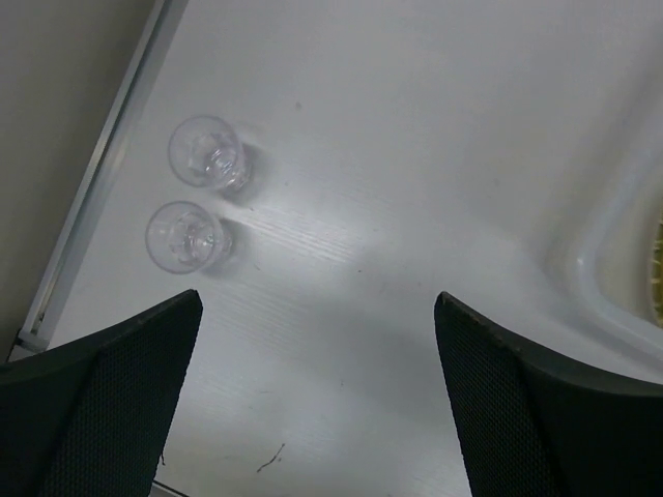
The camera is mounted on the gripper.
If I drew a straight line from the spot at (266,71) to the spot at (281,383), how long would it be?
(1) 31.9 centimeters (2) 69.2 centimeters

(1) 31.9 centimeters

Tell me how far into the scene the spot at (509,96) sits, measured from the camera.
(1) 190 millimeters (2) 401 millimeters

(2) 401 millimeters

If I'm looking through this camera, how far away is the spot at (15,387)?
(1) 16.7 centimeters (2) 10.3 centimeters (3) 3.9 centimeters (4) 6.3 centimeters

(4) 6.3 centimeters

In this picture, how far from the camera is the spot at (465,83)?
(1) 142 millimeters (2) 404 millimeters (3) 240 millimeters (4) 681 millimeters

(2) 404 millimeters

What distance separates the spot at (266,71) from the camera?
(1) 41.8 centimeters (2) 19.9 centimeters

(1) 41.8 centimeters

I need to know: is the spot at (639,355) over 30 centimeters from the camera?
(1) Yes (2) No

(1) Yes

